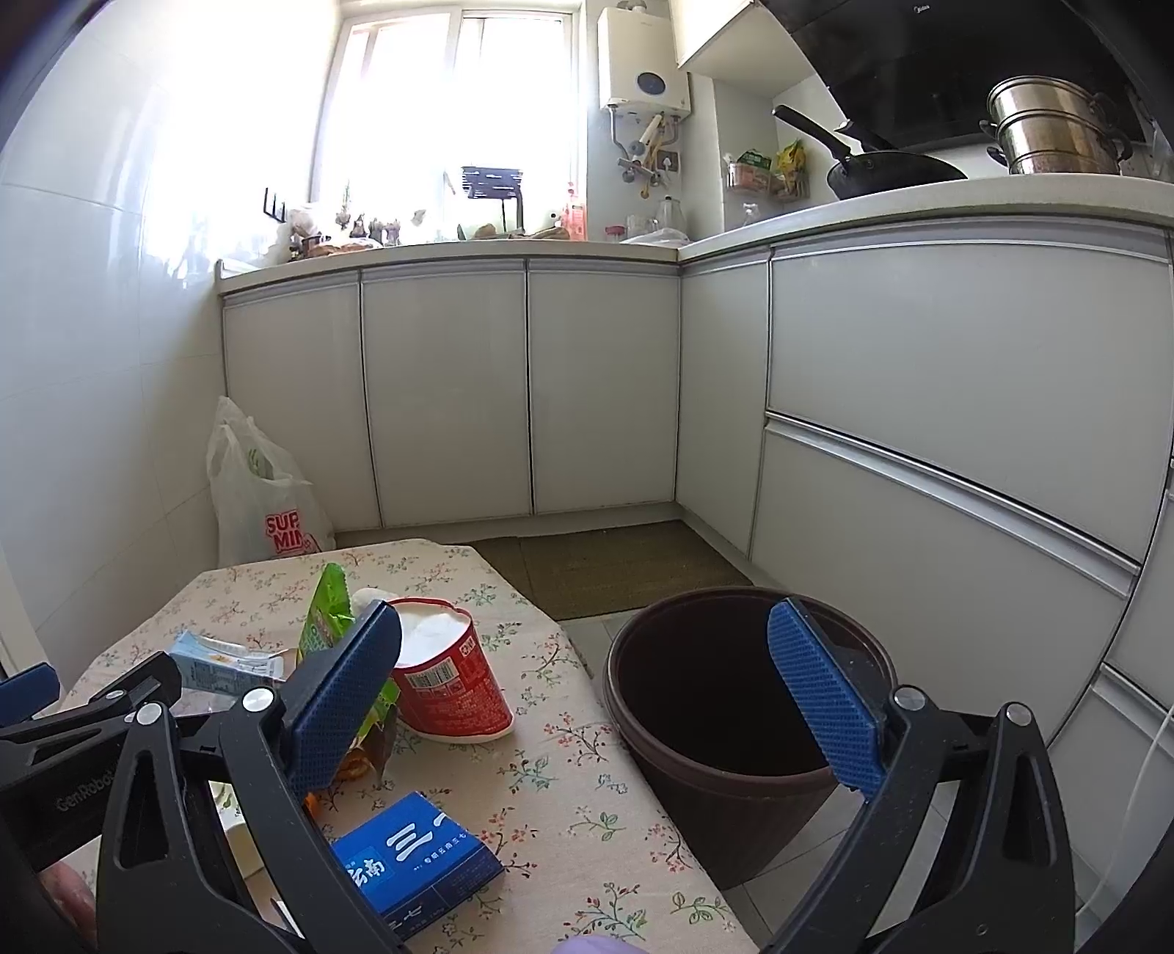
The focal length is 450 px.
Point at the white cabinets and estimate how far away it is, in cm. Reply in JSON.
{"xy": [602, 397], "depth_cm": 113.4}
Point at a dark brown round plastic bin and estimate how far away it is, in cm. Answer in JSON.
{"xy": [734, 734], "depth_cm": 48.4}
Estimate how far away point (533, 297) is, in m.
1.014
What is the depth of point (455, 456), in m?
1.082
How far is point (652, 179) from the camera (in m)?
1.469
